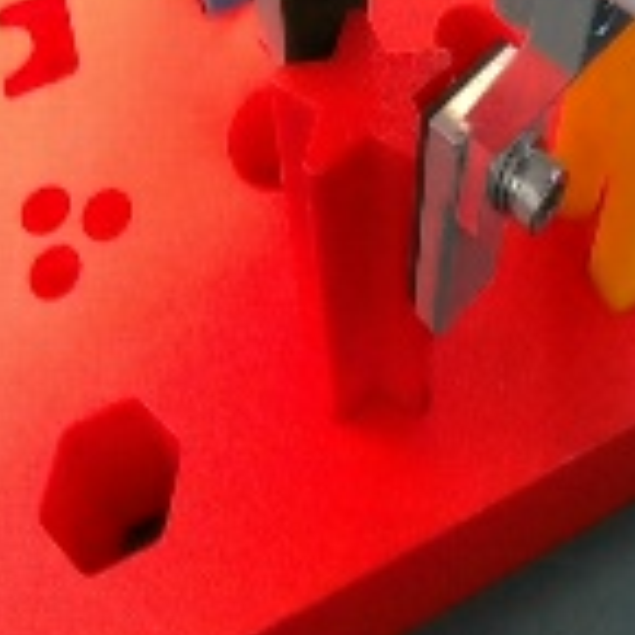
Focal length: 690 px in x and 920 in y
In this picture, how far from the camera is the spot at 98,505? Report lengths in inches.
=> 8 in
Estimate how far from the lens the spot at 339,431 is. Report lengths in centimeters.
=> 17 cm
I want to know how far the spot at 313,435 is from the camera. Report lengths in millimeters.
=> 171 mm
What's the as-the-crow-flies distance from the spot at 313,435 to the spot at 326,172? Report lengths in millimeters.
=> 63 mm
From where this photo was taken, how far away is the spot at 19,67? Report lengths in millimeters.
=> 246 mm
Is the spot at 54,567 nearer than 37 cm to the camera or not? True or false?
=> true
